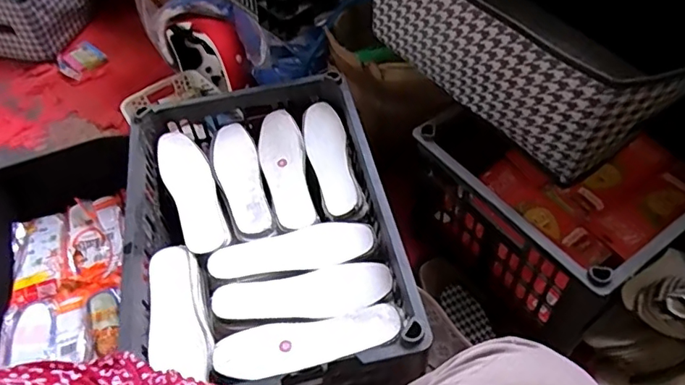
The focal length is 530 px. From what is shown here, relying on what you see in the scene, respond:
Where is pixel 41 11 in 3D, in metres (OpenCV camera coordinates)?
(-0.772, -0.464, 1.354)

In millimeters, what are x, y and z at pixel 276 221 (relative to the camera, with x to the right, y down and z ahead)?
(-96, 41, 764)

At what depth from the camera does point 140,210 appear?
74.2 centimetres

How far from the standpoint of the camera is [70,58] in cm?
141.7

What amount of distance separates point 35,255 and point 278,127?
51.5cm

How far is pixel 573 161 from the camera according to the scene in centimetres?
67.5

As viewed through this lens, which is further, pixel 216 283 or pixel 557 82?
pixel 216 283

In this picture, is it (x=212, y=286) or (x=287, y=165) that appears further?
(x=287, y=165)

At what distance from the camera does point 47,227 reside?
1001 mm

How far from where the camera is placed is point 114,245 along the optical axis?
0.969 m

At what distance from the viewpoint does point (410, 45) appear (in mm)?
805

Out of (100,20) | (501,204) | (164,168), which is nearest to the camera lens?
(501,204)

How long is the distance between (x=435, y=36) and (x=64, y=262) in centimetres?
76.1

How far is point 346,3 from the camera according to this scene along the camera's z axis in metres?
0.962

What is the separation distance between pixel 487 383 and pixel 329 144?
50.4cm

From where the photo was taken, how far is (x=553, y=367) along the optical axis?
401 millimetres

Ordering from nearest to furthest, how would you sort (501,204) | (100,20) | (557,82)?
(557,82) < (501,204) < (100,20)

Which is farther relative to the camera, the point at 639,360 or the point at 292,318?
the point at 639,360

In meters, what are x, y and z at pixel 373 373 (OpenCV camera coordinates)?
(0.038, 0.221, 0.643)

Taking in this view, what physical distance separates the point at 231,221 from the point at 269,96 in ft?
0.728

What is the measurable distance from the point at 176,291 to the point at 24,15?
3.529ft

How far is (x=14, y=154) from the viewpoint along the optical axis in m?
1.275

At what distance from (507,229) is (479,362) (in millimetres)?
327
